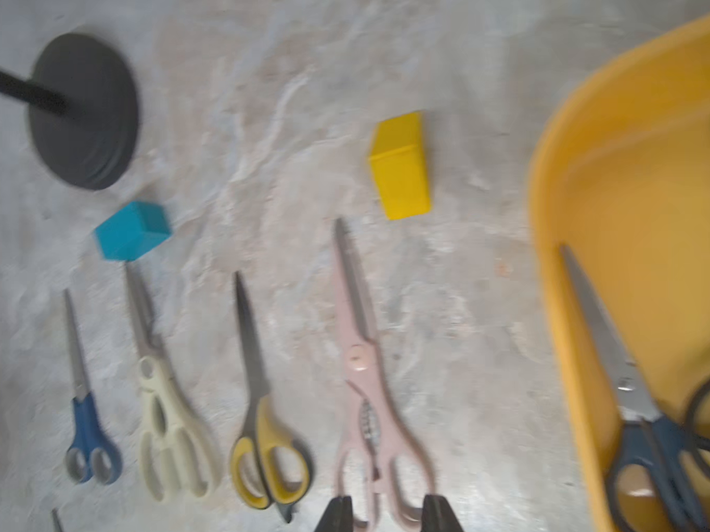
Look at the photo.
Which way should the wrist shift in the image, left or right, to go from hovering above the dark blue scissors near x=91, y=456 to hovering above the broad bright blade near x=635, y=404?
right
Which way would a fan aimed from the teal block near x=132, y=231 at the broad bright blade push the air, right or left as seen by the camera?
right
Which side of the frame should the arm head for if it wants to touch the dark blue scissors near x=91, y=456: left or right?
left
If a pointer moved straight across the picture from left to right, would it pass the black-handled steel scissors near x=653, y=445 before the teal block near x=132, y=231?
no
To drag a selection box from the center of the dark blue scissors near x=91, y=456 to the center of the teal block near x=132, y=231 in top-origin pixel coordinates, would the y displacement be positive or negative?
negative
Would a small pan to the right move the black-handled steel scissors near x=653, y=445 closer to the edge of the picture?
no
